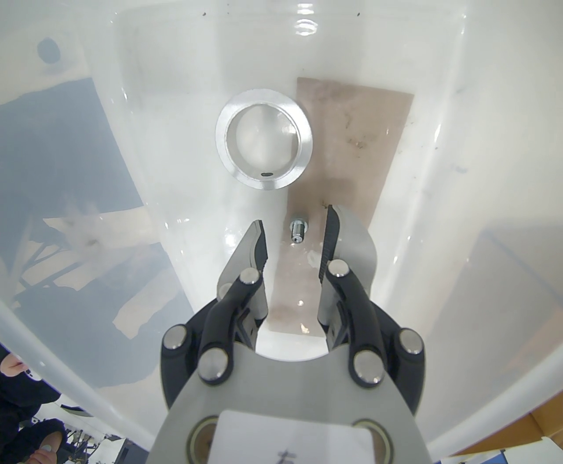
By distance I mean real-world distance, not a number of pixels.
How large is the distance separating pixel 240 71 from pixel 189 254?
0.428ft

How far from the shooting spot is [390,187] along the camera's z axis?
0.13m

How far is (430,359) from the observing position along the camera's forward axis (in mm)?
206

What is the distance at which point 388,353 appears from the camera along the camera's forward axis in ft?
0.22

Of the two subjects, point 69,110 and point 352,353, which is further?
point 69,110

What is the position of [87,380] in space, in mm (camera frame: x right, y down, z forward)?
(-101, 79, 92)

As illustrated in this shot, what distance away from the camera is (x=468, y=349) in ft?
0.51

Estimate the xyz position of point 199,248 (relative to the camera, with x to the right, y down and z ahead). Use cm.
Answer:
(-7.0, 2.1, 16.1)

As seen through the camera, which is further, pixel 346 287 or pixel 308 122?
pixel 308 122

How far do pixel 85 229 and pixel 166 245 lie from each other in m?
0.07

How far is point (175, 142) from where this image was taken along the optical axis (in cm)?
12.0

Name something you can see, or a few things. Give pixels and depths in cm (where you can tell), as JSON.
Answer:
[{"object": "milky plastic tub", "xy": [440, 131], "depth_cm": 11.3}, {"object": "metal ring", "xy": [308, 142]}, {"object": "small bolt", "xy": [298, 230], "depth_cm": 13.6}]

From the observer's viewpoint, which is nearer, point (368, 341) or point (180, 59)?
point (368, 341)

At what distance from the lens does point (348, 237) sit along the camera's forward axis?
0.10m

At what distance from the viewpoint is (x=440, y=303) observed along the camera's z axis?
0.612ft

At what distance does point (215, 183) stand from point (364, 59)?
0.340ft

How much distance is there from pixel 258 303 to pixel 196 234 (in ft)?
0.30

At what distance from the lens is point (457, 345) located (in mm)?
170
